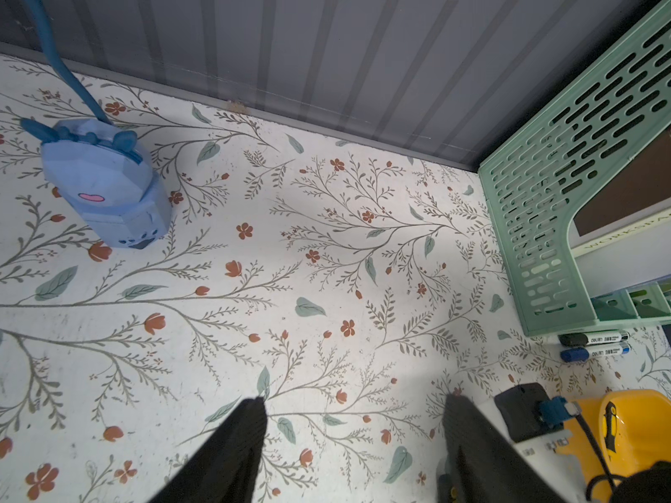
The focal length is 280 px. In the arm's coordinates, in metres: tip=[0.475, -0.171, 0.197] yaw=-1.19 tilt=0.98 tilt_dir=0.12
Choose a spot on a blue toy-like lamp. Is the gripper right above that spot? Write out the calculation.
Blue toy-like lamp: at (105, 187)
Spot straight below the gripper: (277, 406)
Offset right in the picture ≈ -0.131 m
Offset up in the picture ≈ 0.117 m
Picture right, in the arm's axes = (cos(yaw), sin(yaw)) = (cos(-1.19), sin(-1.19)) = (0.372, -0.928)
Picture up, in the arm's axes = (-sin(yaw), cos(yaw)) = (0.928, 0.372)
Move = offset right × picture right + offset up × picture up = -0.131 × (0.372, -0.928) + 0.117 × (0.928, 0.372) = (0.060, 0.165) m
Target = tip + move = (0.475, -0.171) + (0.060, 0.165) = (0.535, -0.006) m
Distance to move = √(0.060² + 0.165²) = 0.176 m
Lined up (within 0.02 m)? 0.176 ≥ 0.02, so no
